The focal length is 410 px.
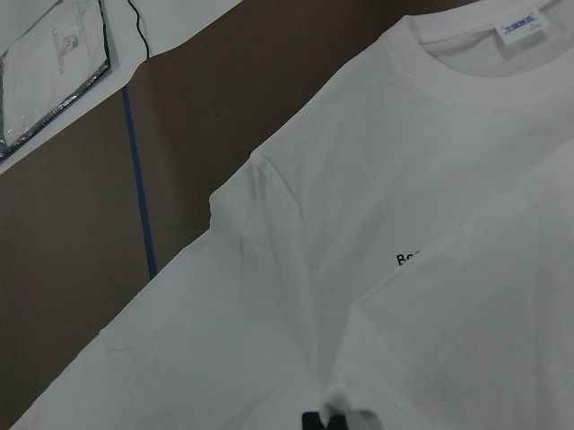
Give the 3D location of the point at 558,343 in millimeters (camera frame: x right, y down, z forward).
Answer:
(149, 72, 228)

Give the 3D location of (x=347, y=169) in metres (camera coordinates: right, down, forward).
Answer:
(0.051, -0.038, 0.355)

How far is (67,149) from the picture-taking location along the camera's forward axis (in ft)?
1.811

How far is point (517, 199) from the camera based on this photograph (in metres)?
0.244

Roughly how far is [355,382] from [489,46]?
0.283 meters

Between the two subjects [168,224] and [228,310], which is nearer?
[228,310]

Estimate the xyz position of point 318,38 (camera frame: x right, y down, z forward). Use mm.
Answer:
(29, -168, 398)

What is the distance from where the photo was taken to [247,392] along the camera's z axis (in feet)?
1.164

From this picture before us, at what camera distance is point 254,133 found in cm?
41.1

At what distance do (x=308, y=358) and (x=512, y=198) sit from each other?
0.638 feet

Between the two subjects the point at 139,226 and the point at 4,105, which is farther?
the point at 4,105

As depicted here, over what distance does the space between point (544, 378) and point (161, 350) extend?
32.4 centimetres

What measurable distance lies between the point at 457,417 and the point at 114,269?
0.379m

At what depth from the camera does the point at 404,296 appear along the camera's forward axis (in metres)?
0.214

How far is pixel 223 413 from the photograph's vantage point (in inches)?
14.22

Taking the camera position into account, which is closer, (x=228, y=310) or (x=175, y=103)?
(x=228, y=310)

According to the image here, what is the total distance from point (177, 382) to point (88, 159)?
0.999ft

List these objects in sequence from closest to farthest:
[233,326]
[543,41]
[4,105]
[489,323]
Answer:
[489,323], [543,41], [233,326], [4,105]

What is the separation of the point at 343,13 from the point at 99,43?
54.6cm

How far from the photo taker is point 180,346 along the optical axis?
398 millimetres

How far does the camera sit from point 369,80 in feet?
1.189

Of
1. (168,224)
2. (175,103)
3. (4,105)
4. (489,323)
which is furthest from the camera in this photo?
(4,105)

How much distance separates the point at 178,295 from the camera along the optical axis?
41.2cm
